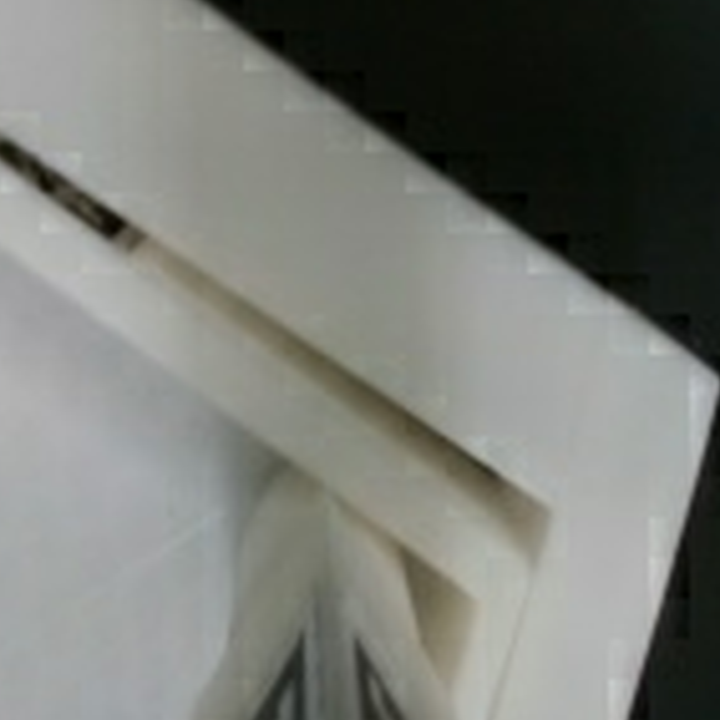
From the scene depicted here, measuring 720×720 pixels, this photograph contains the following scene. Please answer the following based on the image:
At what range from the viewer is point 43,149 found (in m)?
0.116

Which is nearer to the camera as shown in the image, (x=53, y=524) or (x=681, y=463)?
(x=681, y=463)

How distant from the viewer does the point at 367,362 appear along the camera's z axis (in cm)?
12.3

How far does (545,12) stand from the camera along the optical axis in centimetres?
14.5

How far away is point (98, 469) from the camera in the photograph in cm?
14.8

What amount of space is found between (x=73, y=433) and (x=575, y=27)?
10.0 cm

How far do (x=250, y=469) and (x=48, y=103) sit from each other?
0.053m

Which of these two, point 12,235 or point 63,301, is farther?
point 63,301

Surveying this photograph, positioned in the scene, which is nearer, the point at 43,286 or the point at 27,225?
the point at 27,225

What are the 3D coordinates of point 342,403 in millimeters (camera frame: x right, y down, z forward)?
(-3, 4, 124)

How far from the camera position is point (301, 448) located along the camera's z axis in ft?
0.407

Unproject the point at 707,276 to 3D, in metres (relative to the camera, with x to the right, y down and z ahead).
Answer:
(0.065, -0.009, 0.153)

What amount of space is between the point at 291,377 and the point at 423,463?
22 mm

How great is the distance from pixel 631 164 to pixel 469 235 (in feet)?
0.144

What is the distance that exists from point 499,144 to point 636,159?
0.025 m

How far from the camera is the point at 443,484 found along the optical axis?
0.416 ft

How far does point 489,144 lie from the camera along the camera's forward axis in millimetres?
147

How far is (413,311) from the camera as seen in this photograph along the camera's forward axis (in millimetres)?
123

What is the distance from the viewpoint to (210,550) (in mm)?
151

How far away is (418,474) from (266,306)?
0.092ft

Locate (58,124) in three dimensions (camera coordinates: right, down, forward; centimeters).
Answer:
(-4.4, -1.9, 11.5)
